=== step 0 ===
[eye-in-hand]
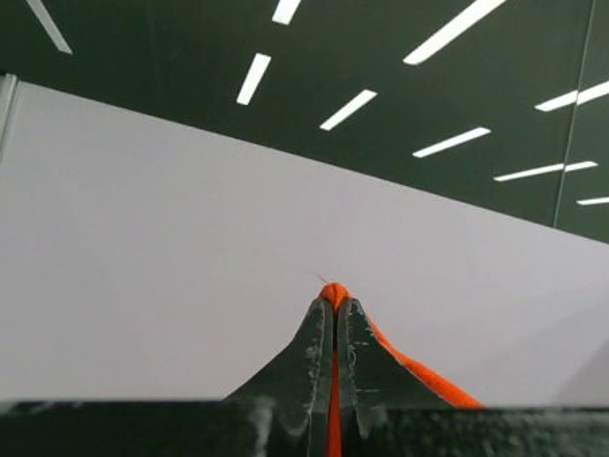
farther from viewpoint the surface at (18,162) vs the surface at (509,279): the surface at (509,279)
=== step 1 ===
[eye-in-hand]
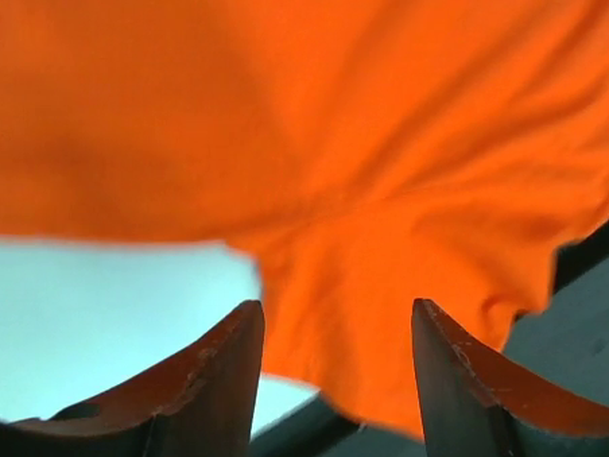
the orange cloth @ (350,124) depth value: 24.8cm
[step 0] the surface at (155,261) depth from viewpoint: 76.4cm
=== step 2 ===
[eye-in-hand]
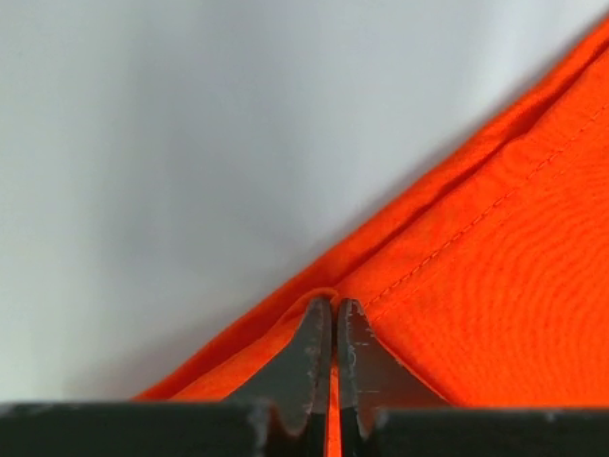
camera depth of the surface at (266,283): 15.8cm
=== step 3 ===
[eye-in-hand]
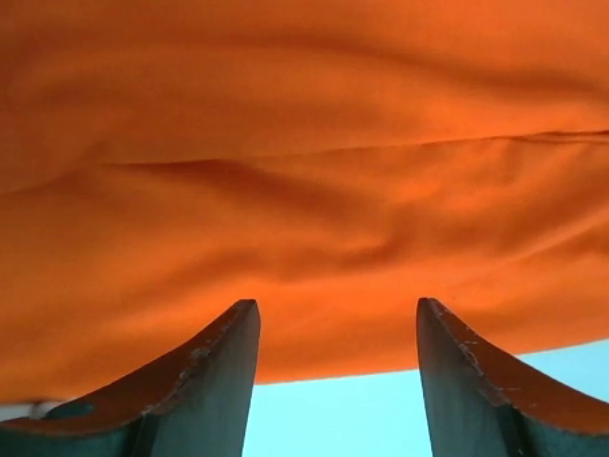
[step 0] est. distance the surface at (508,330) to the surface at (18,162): 79.6cm
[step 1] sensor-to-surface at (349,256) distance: 26.8cm
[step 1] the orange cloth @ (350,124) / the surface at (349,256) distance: 6.6cm
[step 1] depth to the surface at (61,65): 21.6cm
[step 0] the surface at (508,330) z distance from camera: 88.0cm
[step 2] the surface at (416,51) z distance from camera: 13.7cm
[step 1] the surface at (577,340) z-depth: 32.7cm
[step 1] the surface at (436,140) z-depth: 26.0cm
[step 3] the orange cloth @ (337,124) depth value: 16.0cm
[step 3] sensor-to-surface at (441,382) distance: 11.5cm
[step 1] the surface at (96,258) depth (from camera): 24.2cm
